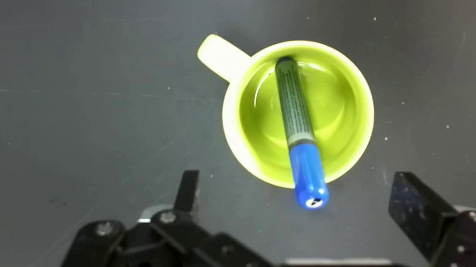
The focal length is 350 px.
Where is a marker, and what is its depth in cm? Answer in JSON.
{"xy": [310, 187], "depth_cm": 18.8}
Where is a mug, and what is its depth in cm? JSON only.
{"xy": [336, 87], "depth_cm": 27.7}
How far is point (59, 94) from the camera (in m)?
0.338
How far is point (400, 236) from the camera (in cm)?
30.5
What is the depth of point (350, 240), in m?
0.314
